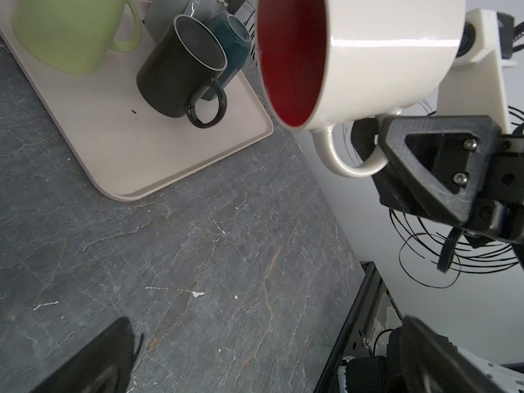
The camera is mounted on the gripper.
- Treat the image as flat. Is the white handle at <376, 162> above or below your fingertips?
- above
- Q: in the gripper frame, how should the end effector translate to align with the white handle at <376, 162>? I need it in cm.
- 6.3 centimeters to the right, 2.0 centimeters up
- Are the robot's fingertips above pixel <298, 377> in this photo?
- yes
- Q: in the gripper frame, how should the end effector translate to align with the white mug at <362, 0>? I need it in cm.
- 3.8 centimeters to the right, 9.6 centimeters up
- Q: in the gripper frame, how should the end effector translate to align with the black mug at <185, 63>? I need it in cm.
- 9.9 centimeters to the left, 4.7 centimeters up
